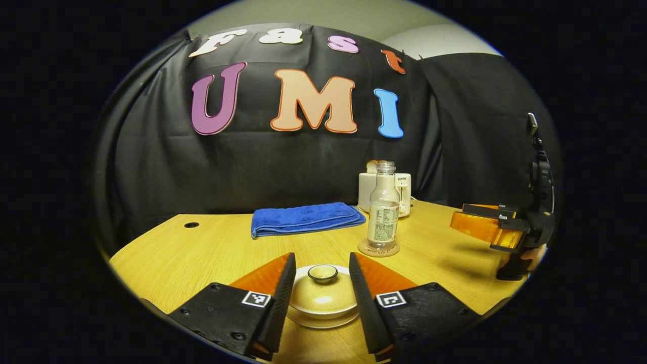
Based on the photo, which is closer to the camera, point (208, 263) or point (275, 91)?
point (208, 263)

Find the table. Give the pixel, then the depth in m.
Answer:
[202, 253], 0.243 m

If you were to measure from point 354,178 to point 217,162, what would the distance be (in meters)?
0.54

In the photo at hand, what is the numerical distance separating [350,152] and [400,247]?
45.6 cm

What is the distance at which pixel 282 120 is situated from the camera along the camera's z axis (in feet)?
1.73

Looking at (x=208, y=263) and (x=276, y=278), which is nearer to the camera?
(x=276, y=278)

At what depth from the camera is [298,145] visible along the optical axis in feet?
1.87

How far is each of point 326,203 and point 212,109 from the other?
0.61 m

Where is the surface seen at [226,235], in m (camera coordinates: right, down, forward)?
(-0.256, 0.153, 0.357)

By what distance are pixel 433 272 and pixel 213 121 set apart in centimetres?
75.0

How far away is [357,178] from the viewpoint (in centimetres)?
65.5

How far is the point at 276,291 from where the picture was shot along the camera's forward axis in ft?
0.24

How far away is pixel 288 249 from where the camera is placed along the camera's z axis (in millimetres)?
312

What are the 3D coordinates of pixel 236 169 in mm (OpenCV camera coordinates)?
(-312, -66, 525)

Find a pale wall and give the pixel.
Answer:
[435,40]

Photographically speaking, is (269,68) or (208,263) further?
(269,68)

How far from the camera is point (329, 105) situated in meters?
0.57

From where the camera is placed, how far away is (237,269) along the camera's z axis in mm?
217

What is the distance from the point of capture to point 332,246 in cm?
32.5
